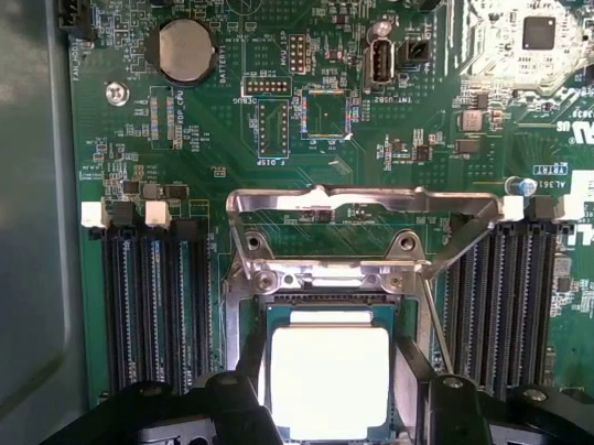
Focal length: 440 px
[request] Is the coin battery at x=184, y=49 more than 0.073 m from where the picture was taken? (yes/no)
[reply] Yes.
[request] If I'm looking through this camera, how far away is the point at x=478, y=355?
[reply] ~16.0 cm.
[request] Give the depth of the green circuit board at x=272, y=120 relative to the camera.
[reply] ~15.1 cm.
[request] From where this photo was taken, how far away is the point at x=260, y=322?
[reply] ~15.4 cm.
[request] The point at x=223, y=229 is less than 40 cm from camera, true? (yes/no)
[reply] Yes.
